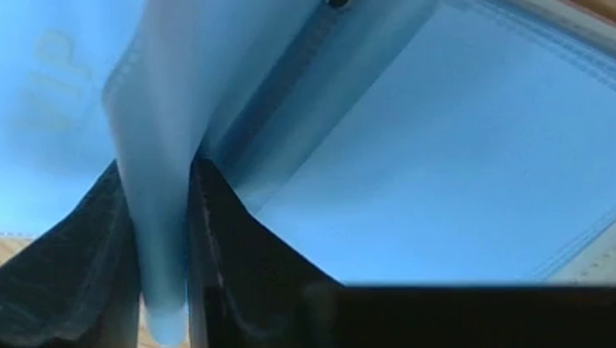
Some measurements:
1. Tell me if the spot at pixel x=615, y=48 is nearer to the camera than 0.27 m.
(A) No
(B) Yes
B
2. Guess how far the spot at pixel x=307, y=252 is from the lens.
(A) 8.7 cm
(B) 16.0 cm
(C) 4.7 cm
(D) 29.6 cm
B
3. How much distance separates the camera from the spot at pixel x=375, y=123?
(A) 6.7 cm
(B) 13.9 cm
B
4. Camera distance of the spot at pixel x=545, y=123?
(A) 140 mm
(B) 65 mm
A
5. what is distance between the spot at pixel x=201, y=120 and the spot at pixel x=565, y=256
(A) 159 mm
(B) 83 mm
B
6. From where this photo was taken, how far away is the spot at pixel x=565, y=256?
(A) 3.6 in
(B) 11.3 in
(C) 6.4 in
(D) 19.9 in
C
